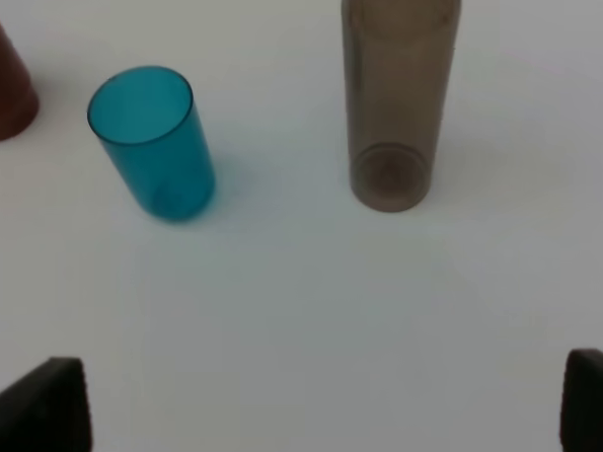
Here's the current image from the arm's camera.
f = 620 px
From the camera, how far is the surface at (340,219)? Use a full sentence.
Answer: The range from the camera to the surface at (340,219) is 454 millimeters.
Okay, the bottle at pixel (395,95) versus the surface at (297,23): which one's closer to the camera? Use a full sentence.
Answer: Of the bottle at pixel (395,95) and the surface at (297,23), the shallower in depth is the bottle at pixel (395,95).
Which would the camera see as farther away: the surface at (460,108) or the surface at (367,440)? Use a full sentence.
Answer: Looking at the surface at (460,108) and the surface at (367,440), the one further back is the surface at (460,108).
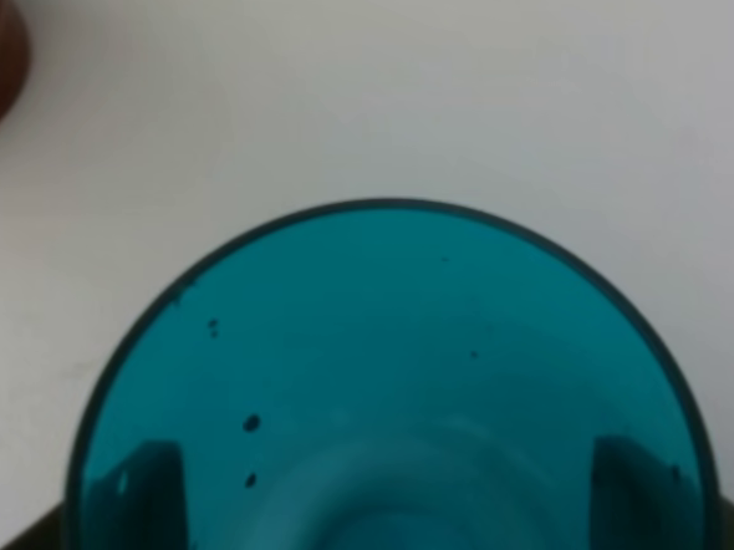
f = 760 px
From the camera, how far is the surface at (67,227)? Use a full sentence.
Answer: The range from the camera to the surface at (67,227) is 202 millimeters.
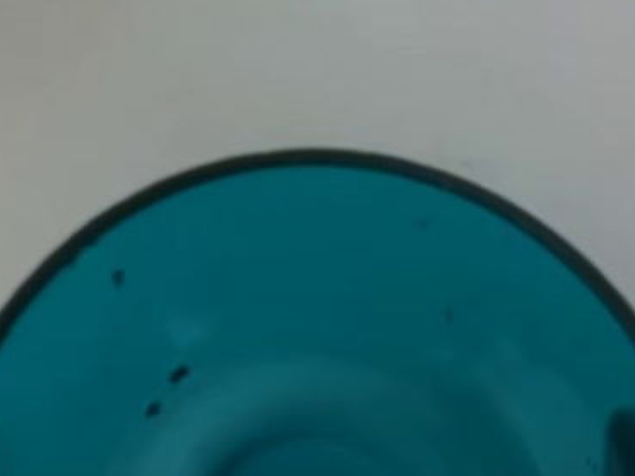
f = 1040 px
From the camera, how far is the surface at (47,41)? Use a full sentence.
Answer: The range from the camera to the surface at (47,41) is 217 millimeters.
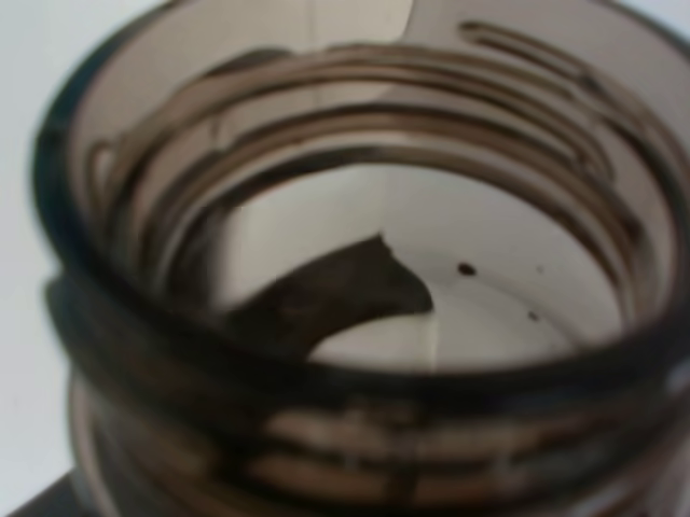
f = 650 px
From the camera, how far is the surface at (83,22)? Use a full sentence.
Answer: The range from the camera to the surface at (83,22) is 214 millimeters.
